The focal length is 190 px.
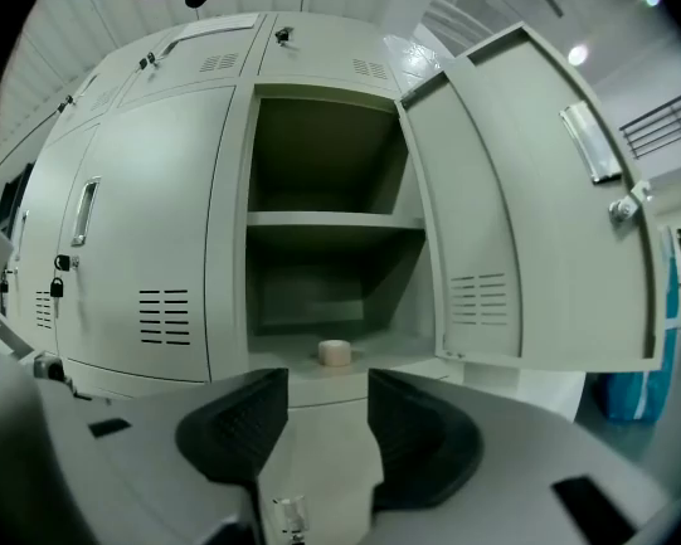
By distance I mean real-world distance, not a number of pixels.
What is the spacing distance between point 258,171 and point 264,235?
10.76 inches

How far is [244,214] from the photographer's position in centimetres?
20.9

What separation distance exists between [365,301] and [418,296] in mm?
278

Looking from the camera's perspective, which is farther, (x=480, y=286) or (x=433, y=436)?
(x=480, y=286)

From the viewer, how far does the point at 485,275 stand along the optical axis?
19.9 cm

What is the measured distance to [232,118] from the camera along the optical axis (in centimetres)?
19.5

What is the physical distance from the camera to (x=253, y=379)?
0.249ft

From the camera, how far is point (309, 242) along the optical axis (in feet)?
1.234

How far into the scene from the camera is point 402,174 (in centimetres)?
37.0

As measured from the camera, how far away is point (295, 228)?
0.274 m

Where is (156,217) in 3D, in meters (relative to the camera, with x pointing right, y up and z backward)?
(-0.212, 0.067, -0.161)

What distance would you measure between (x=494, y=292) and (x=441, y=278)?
0.070 meters

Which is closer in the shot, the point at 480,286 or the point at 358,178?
the point at 480,286

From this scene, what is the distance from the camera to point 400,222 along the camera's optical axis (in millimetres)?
300

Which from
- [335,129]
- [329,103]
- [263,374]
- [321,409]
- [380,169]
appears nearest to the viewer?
[263,374]

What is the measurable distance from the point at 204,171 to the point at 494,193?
343 millimetres

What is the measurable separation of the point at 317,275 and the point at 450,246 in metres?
0.438

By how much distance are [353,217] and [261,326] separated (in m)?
0.396

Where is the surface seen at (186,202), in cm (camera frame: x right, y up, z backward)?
(-17.4, 8.3, -17.2)

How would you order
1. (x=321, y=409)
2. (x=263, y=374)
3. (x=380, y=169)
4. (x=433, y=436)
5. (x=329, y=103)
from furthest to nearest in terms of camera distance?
(x=380, y=169), (x=329, y=103), (x=321, y=409), (x=263, y=374), (x=433, y=436)

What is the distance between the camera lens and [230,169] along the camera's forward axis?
189 millimetres

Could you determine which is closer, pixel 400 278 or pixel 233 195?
pixel 233 195

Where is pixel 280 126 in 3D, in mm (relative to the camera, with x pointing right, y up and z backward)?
(-117, 297, -320)
